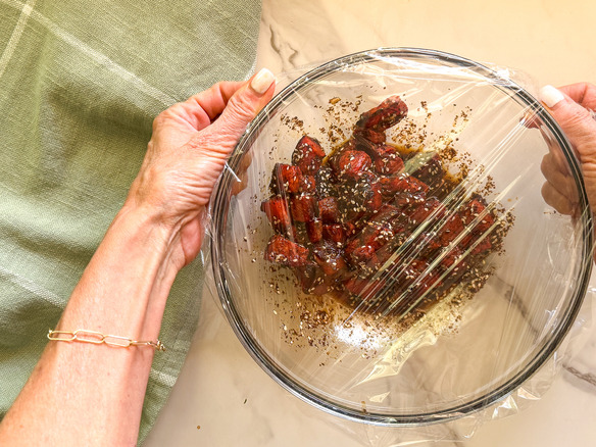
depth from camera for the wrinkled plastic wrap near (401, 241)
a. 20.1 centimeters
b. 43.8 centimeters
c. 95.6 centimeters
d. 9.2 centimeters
b. 43.8 centimeters
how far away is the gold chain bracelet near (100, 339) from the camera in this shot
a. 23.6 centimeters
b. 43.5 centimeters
b. 43.5 centimeters
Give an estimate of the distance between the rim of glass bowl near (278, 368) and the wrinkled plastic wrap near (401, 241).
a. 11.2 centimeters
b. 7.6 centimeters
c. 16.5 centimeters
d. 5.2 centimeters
a. 11.2 centimeters
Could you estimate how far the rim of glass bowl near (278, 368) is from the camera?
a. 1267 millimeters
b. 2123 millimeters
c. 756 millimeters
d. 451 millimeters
d. 451 millimeters
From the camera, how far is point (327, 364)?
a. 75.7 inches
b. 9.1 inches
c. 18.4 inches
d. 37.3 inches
c. 18.4 inches
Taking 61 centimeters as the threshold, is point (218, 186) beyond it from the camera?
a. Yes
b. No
b. No
